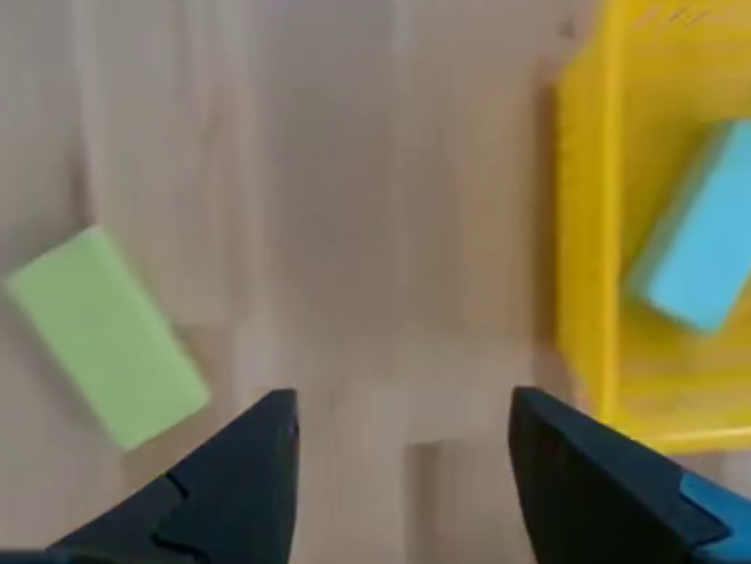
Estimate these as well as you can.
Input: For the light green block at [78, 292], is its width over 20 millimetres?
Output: Yes
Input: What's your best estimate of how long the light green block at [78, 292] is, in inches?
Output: 2.4 inches
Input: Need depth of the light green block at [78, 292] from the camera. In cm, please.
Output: 18.6 centimetres
